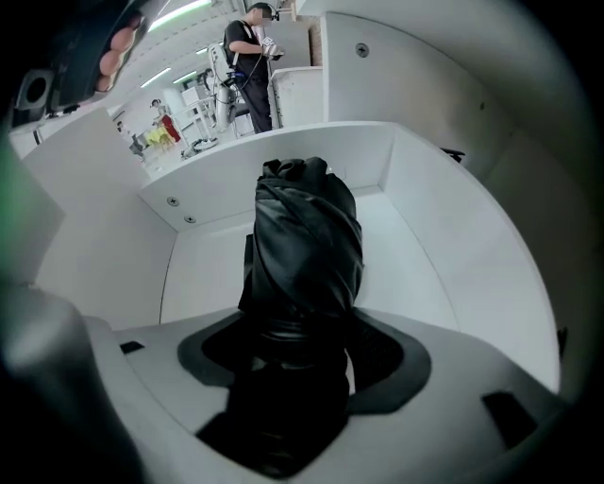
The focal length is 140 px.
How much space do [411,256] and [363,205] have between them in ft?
0.256

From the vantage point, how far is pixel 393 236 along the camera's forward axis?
0.137 meters

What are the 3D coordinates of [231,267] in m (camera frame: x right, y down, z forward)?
(-0.074, 0.031, 0.134)

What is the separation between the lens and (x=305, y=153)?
122mm

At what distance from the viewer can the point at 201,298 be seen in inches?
4.70

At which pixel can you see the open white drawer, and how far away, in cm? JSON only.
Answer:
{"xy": [425, 255], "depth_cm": 12.3}

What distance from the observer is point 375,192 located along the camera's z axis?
16.8cm

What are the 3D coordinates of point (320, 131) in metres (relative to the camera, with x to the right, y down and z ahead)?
(0.014, -0.092, 0.107)

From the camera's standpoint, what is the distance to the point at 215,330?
6.2 centimetres

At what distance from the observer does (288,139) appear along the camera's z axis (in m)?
0.107

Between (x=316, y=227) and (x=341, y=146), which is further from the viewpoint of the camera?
(x=341, y=146)

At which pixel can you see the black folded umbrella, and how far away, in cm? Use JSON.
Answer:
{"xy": [307, 246], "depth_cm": 7.7}

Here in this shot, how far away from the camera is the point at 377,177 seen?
16.2 cm

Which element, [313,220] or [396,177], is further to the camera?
[396,177]

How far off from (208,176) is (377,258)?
18.2 cm

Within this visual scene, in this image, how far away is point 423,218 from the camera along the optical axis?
0.120 m

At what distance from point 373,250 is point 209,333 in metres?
0.144

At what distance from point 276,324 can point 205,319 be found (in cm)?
4.4

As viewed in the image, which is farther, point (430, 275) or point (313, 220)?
point (430, 275)
